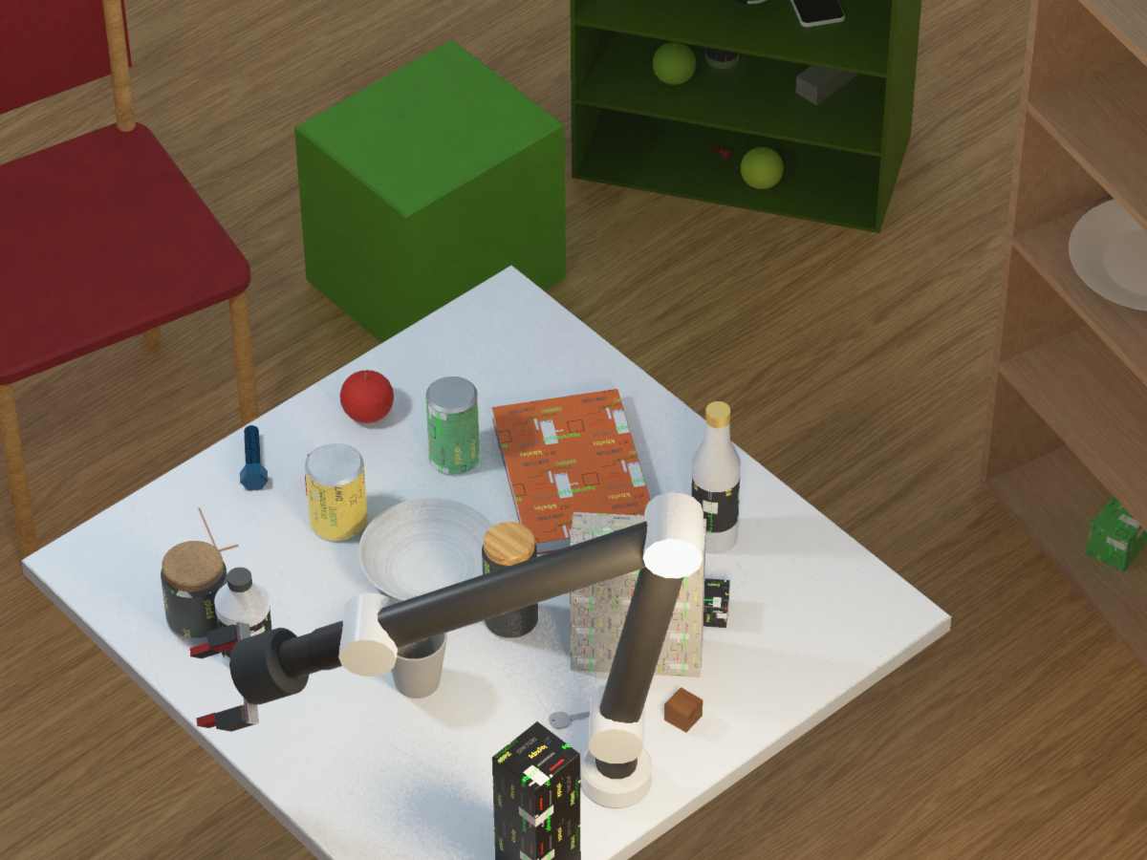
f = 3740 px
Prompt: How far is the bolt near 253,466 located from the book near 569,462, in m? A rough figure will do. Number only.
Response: 0.4

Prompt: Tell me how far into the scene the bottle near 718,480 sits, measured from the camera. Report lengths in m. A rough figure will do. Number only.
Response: 4.6

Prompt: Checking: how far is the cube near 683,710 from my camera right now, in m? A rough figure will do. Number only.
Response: 4.5

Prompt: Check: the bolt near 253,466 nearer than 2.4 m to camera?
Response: no

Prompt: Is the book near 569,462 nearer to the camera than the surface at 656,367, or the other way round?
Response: book near 569,462

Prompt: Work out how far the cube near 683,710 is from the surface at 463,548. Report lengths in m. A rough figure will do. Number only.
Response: 0.4

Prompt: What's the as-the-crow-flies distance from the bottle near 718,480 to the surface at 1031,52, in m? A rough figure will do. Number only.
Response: 0.9

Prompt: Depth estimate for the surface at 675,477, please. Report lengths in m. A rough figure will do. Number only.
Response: 4.8

